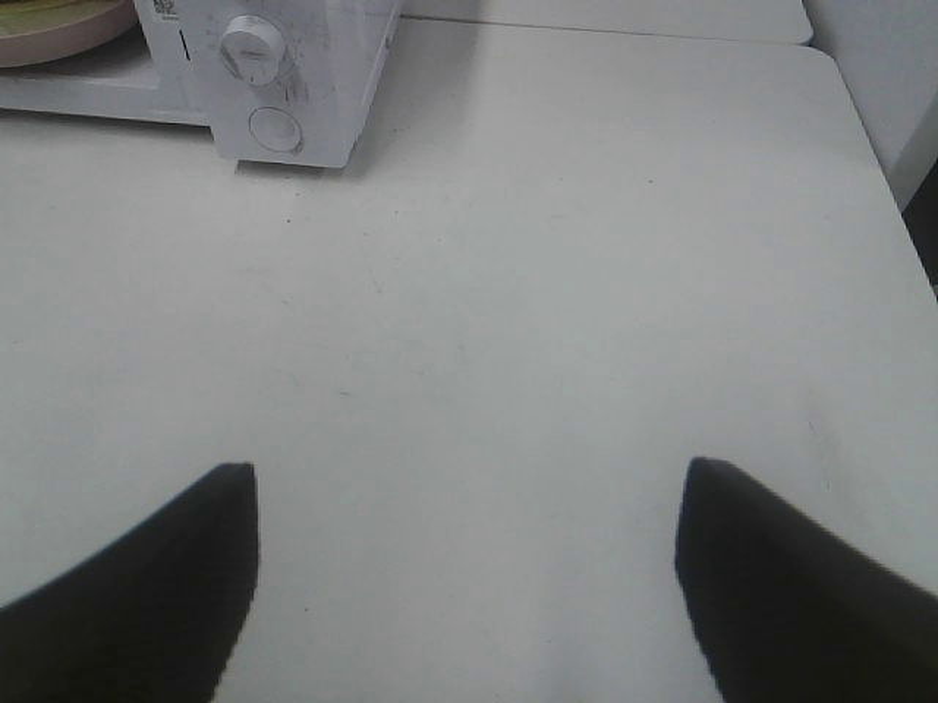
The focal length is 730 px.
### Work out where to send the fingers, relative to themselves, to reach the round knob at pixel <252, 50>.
0.121 m to the left, 0.067 m up and 0.369 m forward.

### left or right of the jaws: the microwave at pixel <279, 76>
Left.

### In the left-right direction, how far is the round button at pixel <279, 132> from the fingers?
0.121 m to the left.

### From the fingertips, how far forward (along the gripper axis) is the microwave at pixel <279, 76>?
0.395 m.

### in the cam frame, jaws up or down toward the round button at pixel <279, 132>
Up.

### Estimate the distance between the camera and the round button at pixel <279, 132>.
0.503 m.

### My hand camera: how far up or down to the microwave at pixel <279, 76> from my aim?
0.052 m up.

